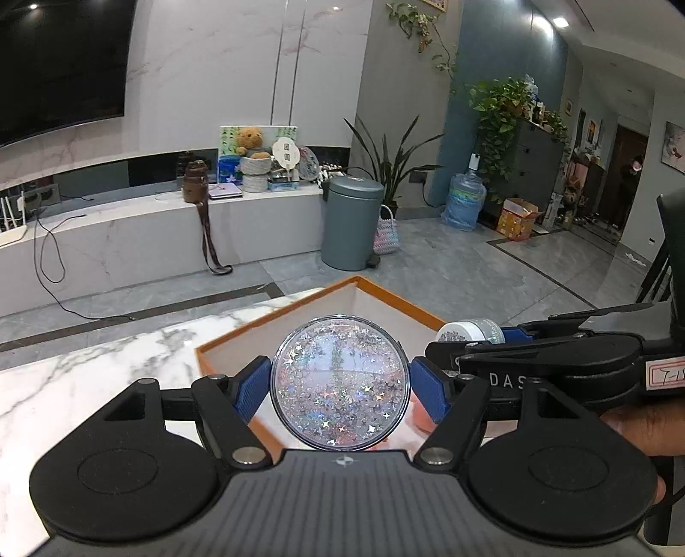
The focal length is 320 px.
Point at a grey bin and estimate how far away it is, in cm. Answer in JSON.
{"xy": [351, 223], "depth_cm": 134.5}
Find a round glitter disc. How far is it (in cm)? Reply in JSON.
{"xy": [341, 384], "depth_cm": 13.8}
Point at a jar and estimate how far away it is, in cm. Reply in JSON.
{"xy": [471, 331], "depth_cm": 18.0}
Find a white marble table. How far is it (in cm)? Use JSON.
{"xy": [86, 377], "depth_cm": 29.7}
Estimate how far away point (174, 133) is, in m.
1.136
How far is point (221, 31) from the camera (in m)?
0.980
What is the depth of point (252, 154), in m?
1.293
